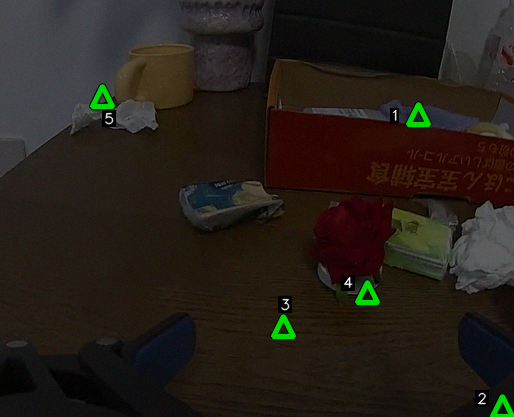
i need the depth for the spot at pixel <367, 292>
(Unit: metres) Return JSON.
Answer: {"estimate_m": 0.243}
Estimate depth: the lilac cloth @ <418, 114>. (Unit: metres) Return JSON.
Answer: {"estimate_m": 0.470}
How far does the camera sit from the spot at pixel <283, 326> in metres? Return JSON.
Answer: {"estimate_m": 0.221}
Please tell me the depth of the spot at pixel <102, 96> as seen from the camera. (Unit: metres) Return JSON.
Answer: {"estimate_m": 0.776}
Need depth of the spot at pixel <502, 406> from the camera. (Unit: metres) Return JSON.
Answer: {"estimate_m": 0.059}
